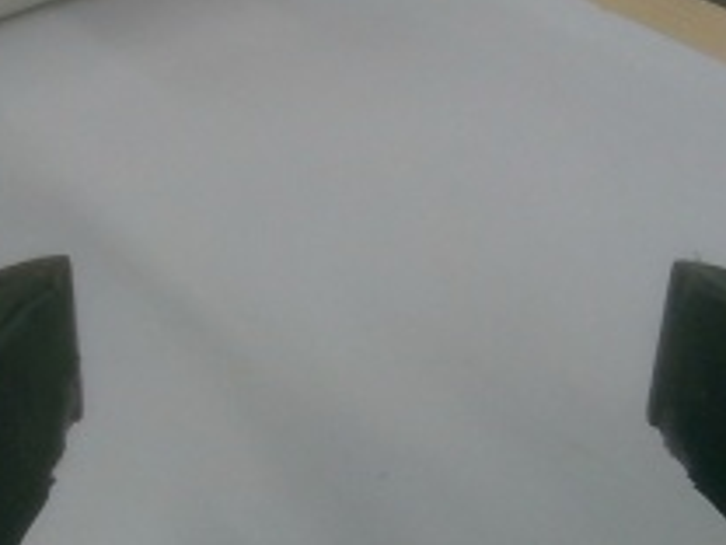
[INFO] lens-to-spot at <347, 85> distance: 0.329 m
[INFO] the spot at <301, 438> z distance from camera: 0.212 m
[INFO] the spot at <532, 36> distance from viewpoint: 0.369 m
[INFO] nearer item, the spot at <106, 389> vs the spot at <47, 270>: the spot at <47, 270>
